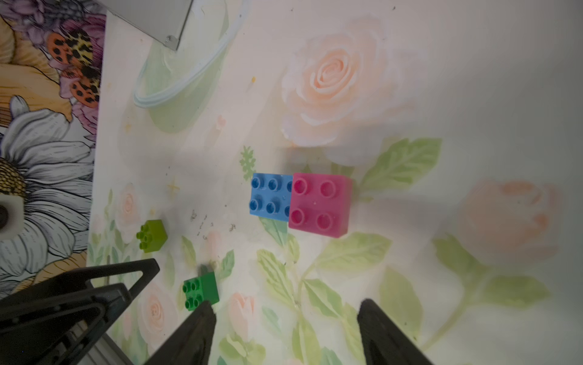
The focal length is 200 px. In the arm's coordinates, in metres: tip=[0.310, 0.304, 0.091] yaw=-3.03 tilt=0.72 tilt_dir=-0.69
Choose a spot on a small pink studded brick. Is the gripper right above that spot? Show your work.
Small pink studded brick: pixel (320, 193)
Spot straight below the gripper: (342, 258)
Error right in the image ~ 0.006 m, after correcting for the viewing angle (in raw pixels, the point is left of the landing spot)
Error up in the image ~ 0.050 m
Image right, in the arm's axes = (cos(yaw), sin(yaw)) = (cos(-3.03), sin(-3.03)) = (-0.994, -0.111)
Image up, in the arm's axes = (-sin(yaw), cos(yaw)) = (0.111, -0.994)
Move = error right * image right + error up * image up = 0.006 * (-0.994, -0.111) + 0.050 * (0.111, -0.994) = (0.000, -0.050) m
Goal = tip + move = (0.310, 0.304) + (0.000, -0.050) = (0.310, 0.254) m
Distance to move = sqrt(0.000**2 + (-0.050)**2) = 0.050 m
Lined up (within 0.02 m)? 0.050 >= 0.02, so no
